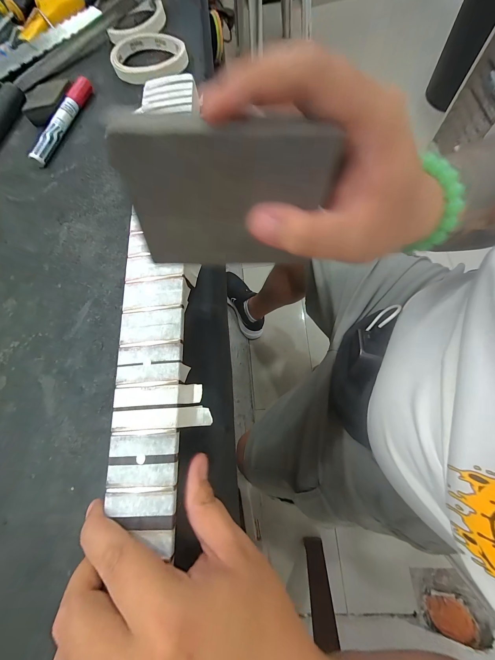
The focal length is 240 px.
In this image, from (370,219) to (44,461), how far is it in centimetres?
27.9

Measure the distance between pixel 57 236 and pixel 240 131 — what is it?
0.832ft

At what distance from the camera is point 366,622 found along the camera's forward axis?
2.175 feet

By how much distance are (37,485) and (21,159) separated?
36.6 cm

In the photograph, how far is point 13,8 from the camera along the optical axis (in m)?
0.388

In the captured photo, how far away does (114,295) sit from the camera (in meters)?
0.226

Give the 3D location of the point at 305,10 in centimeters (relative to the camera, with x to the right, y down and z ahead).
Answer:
(30.0, -166.7, 125.4)

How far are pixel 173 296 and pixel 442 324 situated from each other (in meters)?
0.255

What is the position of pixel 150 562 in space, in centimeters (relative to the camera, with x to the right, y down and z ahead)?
(-5.0, 11.9, 12.3)

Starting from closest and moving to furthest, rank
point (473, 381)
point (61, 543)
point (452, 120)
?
point (61, 543) → point (473, 381) → point (452, 120)

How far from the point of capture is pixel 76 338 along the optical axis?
0.216 metres

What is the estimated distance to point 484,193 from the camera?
7.66 inches

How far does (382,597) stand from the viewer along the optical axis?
730 mm

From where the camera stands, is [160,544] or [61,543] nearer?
[160,544]

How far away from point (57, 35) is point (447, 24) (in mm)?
2550

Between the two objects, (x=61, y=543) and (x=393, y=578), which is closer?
(x=61, y=543)

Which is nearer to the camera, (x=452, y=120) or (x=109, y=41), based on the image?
(x=109, y=41)

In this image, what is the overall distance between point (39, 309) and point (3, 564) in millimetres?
197

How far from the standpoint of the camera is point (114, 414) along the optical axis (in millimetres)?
162

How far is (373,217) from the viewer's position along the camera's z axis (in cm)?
12.5

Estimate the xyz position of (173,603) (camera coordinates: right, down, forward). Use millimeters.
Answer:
(-34, 124, 109)

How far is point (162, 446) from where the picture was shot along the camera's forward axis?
0.500ft

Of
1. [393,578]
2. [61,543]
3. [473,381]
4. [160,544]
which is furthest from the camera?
[393,578]
